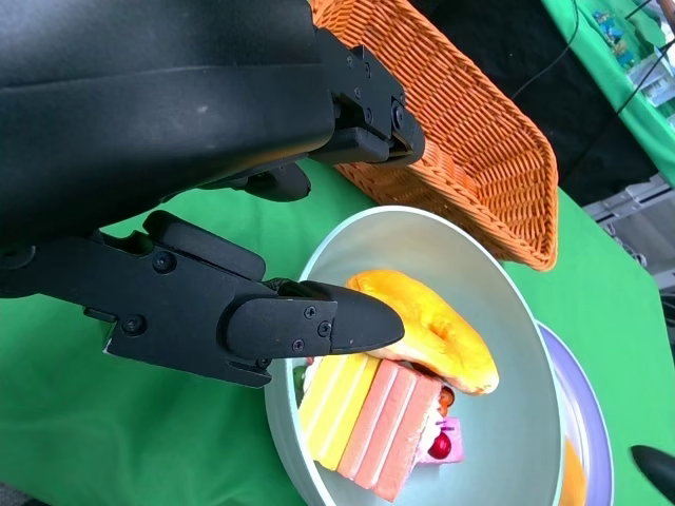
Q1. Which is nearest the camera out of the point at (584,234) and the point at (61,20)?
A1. The point at (61,20)

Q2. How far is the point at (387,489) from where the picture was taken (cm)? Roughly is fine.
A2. 21 cm

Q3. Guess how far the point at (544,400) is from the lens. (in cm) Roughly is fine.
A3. 27 cm

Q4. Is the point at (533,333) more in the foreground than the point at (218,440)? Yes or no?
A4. No

